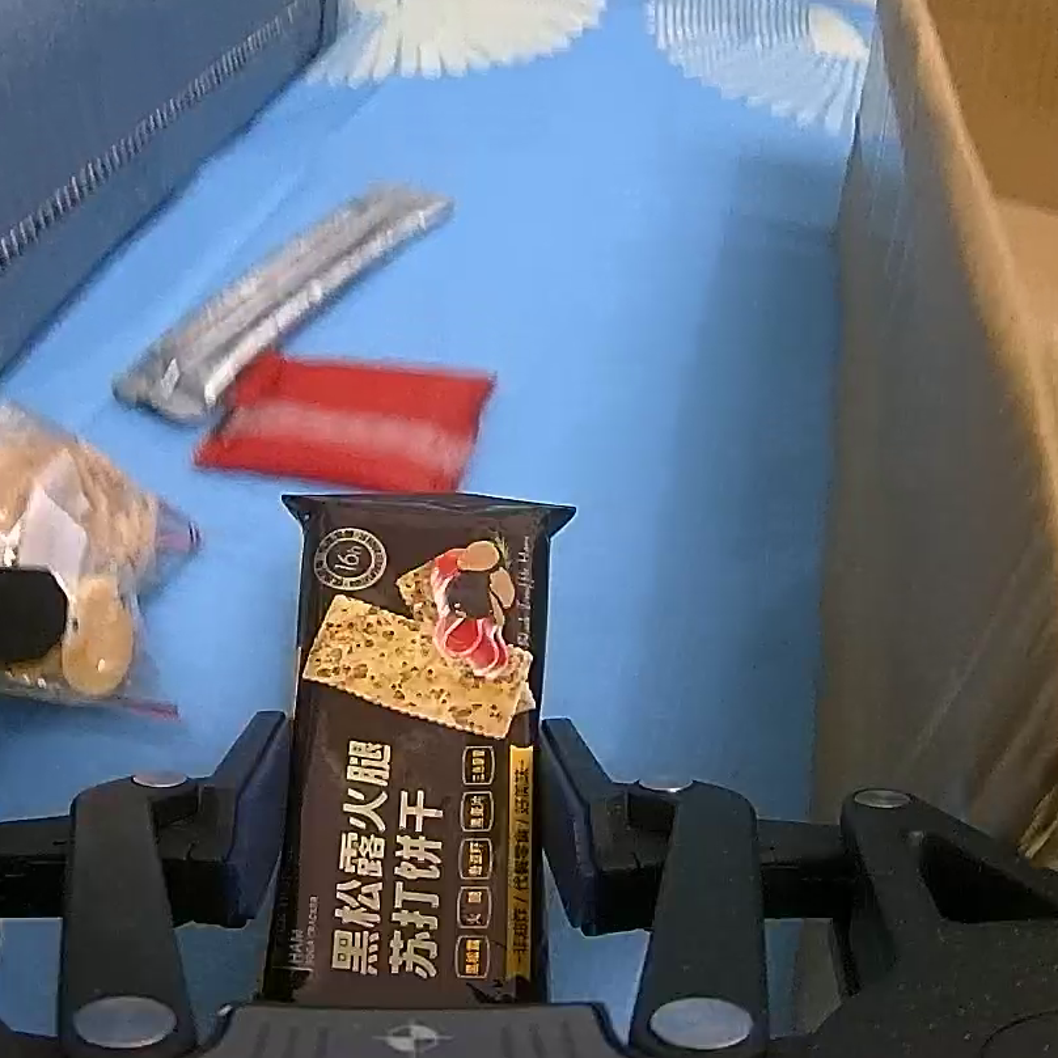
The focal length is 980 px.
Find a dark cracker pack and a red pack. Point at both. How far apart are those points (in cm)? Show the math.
Dark cracker pack: at (413, 828), depth ≈ 13.2 cm
Red pack: at (347, 426), depth ≈ 29.3 cm
Gap in the image plane ≈ 7.2 cm
Depth gap = 29.3 - 13.2 = 16.1 cm
Straight-line distance = √(gap in the image plane² + depth gap²) = √(7.2² + 16.1²) = 17.6 cm
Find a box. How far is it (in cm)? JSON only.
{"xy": [1039, 118], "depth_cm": 30.5}
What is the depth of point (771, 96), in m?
0.463
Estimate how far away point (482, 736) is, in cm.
14.1
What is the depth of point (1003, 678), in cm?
9.7
